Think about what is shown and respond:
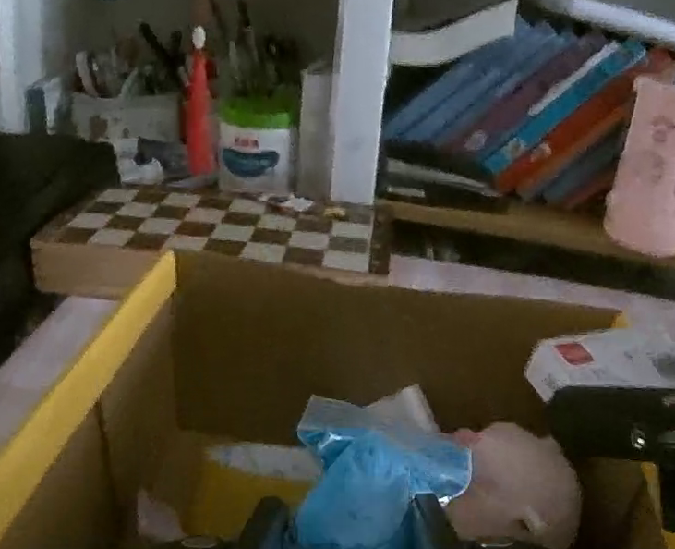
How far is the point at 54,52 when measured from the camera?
0.788 metres

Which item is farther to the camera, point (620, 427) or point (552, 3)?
point (552, 3)

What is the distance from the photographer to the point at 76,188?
61.8 cm

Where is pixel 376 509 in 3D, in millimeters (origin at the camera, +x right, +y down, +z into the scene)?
(8, 47, 134)

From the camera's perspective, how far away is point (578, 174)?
672mm

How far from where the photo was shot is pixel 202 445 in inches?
14.98

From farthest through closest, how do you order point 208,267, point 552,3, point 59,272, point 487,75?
1. point 487,75
2. point 552,3
3. point 59,272
4. point 208,267

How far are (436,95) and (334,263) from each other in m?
0.256

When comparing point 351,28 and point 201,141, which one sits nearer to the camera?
point 351,28

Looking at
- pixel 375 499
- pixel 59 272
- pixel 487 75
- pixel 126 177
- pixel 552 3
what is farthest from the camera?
pixel 126 177

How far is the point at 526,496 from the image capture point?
0.260m

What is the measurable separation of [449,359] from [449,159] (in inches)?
14.73

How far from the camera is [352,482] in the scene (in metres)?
0.140

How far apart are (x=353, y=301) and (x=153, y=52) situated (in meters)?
0.574

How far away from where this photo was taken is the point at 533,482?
267 millimetres

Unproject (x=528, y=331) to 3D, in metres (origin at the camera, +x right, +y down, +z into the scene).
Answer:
(0.095, 0.027, 0.334)

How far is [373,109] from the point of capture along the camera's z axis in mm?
599

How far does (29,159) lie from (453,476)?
633 millimetres

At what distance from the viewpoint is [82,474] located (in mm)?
255

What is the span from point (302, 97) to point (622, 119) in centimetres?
33.5

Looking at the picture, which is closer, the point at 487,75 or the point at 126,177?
the point at 487,75

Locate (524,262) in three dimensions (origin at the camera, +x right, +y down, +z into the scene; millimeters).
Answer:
(195, -15, 706)

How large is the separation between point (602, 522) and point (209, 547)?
9.55 inches
